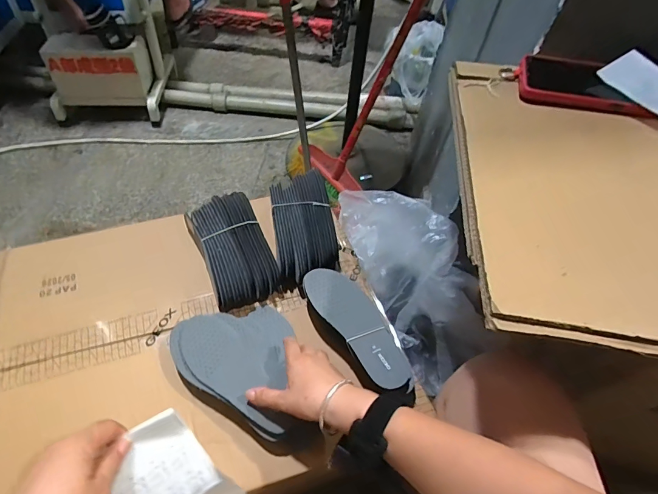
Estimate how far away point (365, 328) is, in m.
0.483
